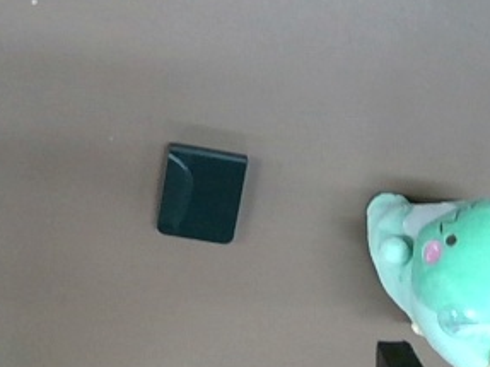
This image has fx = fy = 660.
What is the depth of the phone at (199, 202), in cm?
61.7
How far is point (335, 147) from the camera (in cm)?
59.9
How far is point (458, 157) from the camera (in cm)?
60.0
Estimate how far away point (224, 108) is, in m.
0.593
